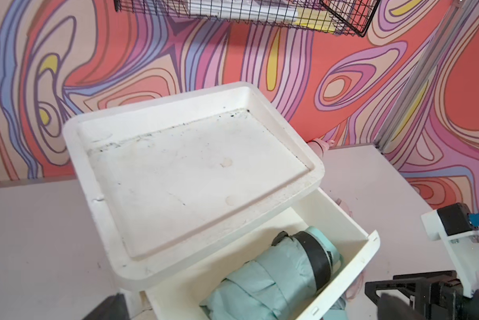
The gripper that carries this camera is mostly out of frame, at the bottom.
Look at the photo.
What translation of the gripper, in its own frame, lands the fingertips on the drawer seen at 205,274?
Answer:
Go 2.1 in left, 6.7 in down and 6.5 in forward.
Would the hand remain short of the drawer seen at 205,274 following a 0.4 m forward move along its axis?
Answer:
No.
